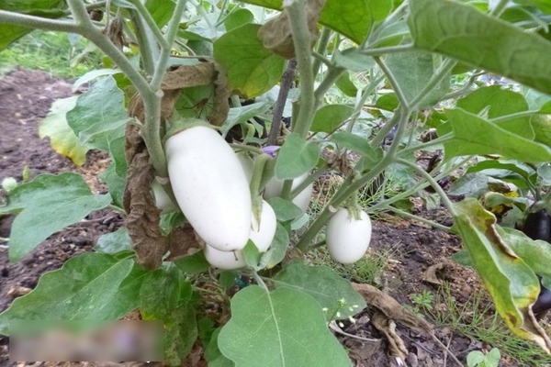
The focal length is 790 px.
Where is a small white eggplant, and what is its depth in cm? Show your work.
Pixel: (348, 236)
Edges: (342, 262), (351, 213)
Apparent span = √((351 − 342)² + (262 − 213)²) = 50 px
True span ≈ 6.6 cm
Depth = focal length × true span / apparent span = 790 × 6.6 / 50 = 104.3 cm
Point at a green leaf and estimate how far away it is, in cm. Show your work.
Pixel: (500, 270)
Edges: (464, 200), (545, 349)
Apparent span = √((545 − 464)² + (349 − 200)²) = 170 px
True span ≈ 17.7 cm
Depth = focal length × true span / apparent span = 790 × 17.7 / 170 = 82.3 cm
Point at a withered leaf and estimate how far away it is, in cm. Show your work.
Pixel: (142, 204)
Edges: (131, 125), (151, 268)
Apparent span = √((151 − 131)² + (268 − 125)²) = 144 px
True span ≈ 15.7 cm
Depth = focal length × true span / apparent span = 790 × 15.7 / 144 = 86.1 cm
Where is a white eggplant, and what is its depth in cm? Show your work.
Pixel: (210, 187)
Edges: (185, 129), (236, 249)
Apparent span = √((236 − 185)² + (249 − 129)²) = 130 px
True span ≈ 13.3 cm
Depth = focal length × true span / apparent span = 790 × 13.3 / 130 = 80.8 cm
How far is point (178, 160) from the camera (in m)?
0.81
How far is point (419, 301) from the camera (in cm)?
134.1
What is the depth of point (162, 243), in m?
0.91
